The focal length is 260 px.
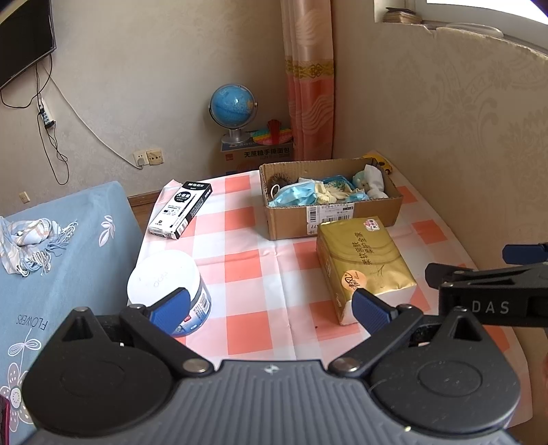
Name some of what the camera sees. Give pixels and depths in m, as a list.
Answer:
- blue bed [55, 267]: 0.505 m
- gold tissue pack [365, 265]: 0.290 m
- white-lidded jar [168, 281]: 0.289 m
- cardboard box [329, 215]: 0.387 m
- black-and-white box [182, 209]: 0.473 m

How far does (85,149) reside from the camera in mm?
1139

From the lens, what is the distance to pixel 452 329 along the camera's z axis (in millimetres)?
66

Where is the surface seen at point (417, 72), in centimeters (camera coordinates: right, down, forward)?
(30.2, -32.5, 38.7)

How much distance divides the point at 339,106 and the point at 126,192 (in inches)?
51.61

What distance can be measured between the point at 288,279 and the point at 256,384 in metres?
0.309

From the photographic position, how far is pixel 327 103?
861 millimetres

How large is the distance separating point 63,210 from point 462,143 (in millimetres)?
1140

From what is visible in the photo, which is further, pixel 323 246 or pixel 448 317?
pixel 323 246

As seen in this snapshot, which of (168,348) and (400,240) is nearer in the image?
(168,348)

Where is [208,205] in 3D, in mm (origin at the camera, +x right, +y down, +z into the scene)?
(-129, -50, 508)

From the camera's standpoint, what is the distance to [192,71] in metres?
1.028

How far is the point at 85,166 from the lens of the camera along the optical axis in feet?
3.963

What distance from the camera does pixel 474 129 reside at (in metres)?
0.292

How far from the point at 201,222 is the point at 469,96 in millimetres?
537

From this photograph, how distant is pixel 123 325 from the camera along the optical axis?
0.079 m

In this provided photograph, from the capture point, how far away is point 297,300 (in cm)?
33.4

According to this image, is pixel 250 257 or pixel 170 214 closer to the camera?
pixel 250 257
